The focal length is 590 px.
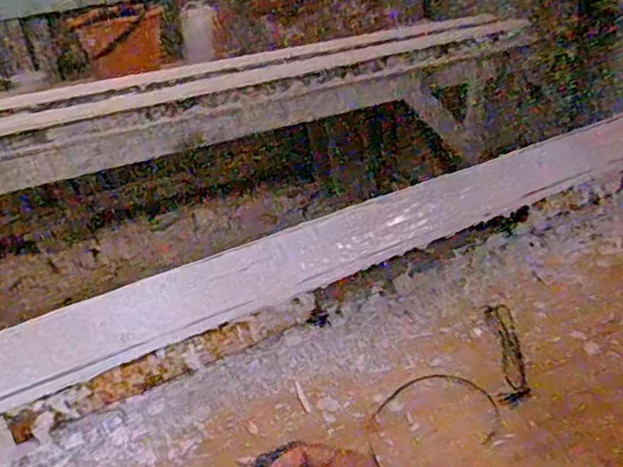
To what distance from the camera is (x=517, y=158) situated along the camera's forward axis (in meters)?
0.876

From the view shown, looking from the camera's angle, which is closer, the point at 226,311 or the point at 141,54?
the point at 226,311

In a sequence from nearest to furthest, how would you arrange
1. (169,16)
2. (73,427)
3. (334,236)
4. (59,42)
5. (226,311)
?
(73,427), (226,311), (334,236), (169,16), (59,42)

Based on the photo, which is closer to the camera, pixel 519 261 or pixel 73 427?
pixel 73 427

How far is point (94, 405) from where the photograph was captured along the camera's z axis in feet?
1.968

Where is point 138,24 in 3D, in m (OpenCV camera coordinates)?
(-0.541, -0.656, 1.864)

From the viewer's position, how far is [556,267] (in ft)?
2.553

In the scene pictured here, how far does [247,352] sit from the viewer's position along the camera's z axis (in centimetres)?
67.1

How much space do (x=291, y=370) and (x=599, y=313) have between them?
1.187 ft

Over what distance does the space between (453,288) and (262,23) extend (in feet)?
5.110

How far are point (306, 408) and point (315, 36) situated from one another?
1596 millimetres

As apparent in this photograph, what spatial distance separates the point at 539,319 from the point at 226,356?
364 millimetres

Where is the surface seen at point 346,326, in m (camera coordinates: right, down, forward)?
(0.041, 0.111, 0.706)

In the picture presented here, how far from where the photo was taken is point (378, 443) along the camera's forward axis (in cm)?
55.4

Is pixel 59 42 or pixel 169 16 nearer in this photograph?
pixel 169 16

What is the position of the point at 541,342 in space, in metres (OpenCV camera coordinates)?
(0.256, 0.121, 0.659)

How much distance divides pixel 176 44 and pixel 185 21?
0.077 m

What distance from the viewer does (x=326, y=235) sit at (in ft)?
2.462

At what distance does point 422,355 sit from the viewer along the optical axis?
653mm

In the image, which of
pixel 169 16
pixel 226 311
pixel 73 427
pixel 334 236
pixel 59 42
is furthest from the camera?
pixel 59 42

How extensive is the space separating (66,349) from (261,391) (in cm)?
20.4

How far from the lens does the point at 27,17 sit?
207.3cm

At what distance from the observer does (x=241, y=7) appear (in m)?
2.052
